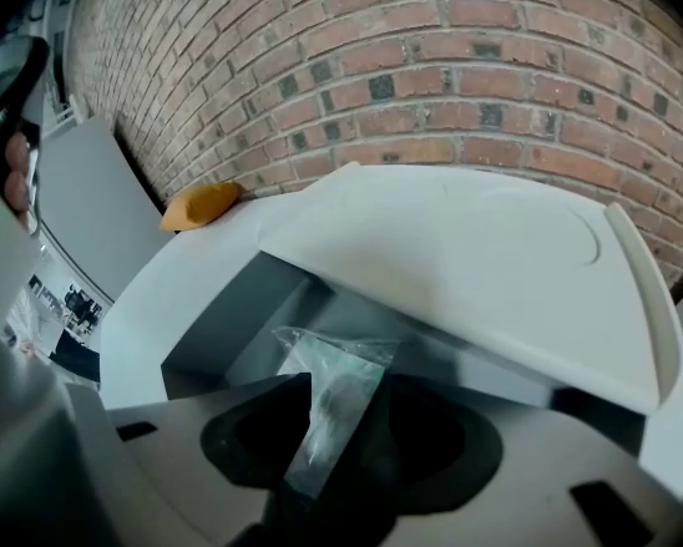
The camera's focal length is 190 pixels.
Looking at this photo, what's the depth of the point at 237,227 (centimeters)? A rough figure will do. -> Roughly 41 centimeters from the viewpoint.
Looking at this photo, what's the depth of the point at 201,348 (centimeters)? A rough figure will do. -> Roughly 12 centimeters from the viewpoint.
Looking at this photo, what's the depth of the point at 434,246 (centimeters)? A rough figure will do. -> Roughly 9 centimeters from the viewpoint.
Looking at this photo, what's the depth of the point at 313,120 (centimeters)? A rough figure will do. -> Roughly 33 centimeters from the viewpoint.
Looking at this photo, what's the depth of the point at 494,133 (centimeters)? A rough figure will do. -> Roughly 22 centimeters from the viewpoint.
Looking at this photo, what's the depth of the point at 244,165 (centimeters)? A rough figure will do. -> Roughly 47 centimeters from the viewpoint.
